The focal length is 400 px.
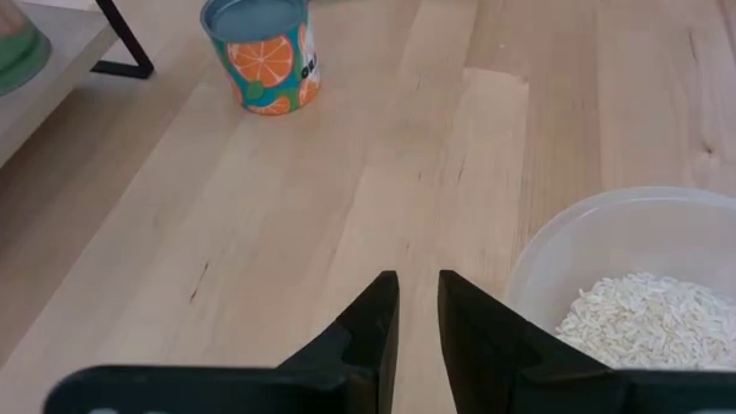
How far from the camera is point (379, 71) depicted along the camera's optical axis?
0.292 meters

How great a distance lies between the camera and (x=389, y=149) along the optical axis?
0.828 feet

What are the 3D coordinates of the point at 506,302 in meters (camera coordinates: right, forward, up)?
(0.055, 0.153, -0.037)

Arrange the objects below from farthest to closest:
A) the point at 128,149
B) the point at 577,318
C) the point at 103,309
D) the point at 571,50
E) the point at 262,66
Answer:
the point at 571,50, the point at 128,149, the point at 262,66, the point at 103,309, the point at 577,318

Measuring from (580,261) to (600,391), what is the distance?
0.160 m

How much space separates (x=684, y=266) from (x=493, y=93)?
0.156 m

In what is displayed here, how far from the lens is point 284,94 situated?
10.31 inches

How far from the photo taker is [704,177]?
0.228 metres

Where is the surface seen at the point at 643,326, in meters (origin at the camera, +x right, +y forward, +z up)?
(0.126, 0.175, -0.055)

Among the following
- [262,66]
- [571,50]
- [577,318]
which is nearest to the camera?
[577,318]

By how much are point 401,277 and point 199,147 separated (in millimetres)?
158

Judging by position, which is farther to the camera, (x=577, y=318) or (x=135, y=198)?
(x=135, y=198)

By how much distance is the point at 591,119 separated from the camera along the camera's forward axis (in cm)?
25.7

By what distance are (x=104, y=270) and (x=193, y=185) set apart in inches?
2.63

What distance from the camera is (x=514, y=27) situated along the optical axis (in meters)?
0.312

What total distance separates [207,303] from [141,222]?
2.74 inches

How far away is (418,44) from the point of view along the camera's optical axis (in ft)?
1.004

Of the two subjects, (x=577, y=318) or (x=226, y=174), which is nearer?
(x=577, y=318)

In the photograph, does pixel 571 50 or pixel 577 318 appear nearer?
pixel 577 318

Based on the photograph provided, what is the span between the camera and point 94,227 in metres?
0.232

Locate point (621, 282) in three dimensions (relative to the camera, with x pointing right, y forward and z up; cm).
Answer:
(12.5, 18.9, -3.7)

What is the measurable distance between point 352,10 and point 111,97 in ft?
0.648

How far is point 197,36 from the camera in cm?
32.6
